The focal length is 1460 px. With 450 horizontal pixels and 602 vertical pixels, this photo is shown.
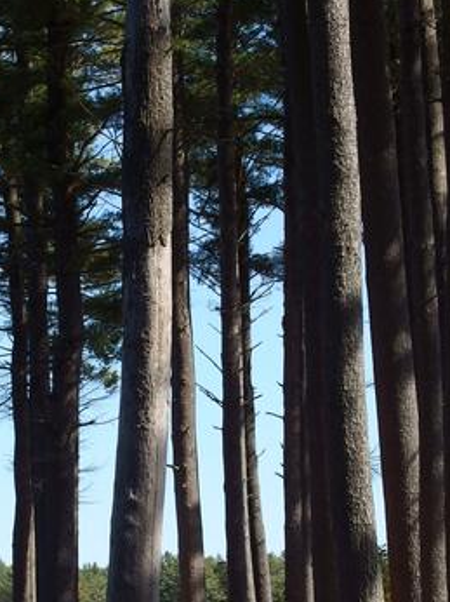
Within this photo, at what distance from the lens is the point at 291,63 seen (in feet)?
52.9

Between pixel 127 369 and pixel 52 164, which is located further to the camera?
pixel 52 164

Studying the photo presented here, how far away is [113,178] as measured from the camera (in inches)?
973

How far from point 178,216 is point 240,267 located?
5412mm

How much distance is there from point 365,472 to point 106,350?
2078cm

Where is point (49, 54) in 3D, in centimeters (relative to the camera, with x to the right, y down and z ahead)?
(-298, -415, 2493)

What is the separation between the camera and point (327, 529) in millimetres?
15082

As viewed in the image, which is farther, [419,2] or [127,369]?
[419,2]

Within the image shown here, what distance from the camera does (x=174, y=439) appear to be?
23700 millimetres

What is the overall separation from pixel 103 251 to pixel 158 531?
16814mm

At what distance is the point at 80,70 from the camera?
2585 centimetres

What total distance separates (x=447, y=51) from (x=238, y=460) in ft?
23.8

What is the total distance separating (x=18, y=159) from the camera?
2419cm

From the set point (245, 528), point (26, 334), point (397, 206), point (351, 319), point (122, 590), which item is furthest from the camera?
point (26, 334)

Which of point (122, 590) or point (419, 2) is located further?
point (419, 2)

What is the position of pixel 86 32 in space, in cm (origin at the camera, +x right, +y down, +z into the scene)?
(-240, -460, 2537)

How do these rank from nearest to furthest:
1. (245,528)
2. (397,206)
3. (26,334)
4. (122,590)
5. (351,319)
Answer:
(122,590)
(351,319)
(397,206)
(245,528)
(26,334)

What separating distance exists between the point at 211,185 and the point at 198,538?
8.24 m

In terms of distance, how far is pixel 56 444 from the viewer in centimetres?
2452

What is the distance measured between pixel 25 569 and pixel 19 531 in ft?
2.87

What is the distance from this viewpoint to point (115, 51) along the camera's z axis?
25067mm

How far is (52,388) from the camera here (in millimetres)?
27446

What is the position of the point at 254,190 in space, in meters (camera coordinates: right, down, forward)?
(0.58, -2.20, 29.58)
